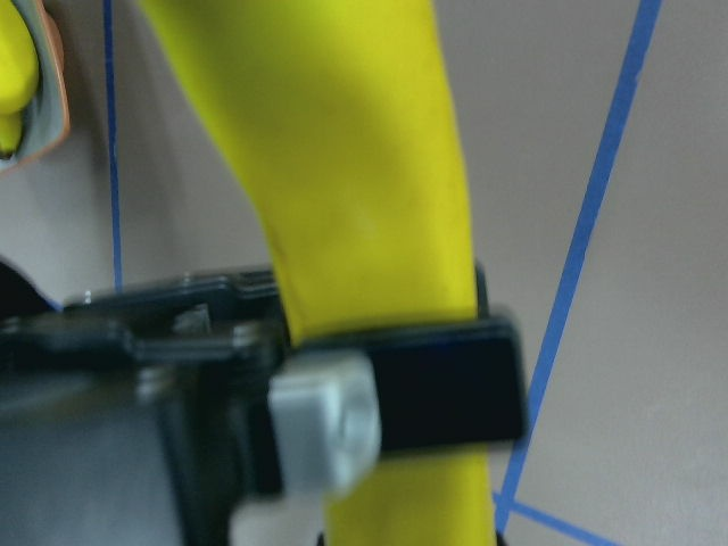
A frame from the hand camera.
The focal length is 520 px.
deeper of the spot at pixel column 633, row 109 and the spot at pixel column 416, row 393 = The spot at pixel column 633, row 109.
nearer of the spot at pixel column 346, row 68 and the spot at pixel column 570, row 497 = The spot at pixel column 346, row 68.
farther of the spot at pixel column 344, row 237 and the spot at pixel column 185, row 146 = The spot at pixel column 185, row 146.
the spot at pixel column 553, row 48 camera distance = 290 millimetres.
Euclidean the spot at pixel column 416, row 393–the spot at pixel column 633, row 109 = 253 millimetres.
